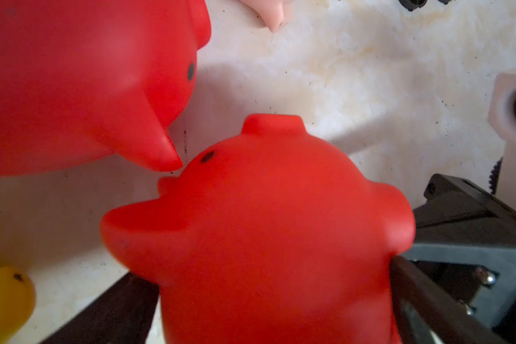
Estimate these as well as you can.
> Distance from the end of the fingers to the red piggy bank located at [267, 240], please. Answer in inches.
I'd put it at 1.2 in.
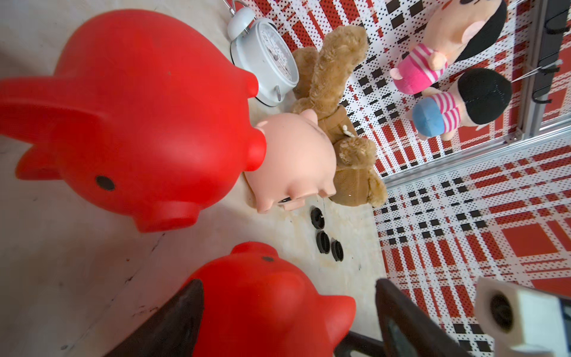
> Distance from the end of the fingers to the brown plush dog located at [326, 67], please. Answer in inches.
I'd put it at 11.7 in.
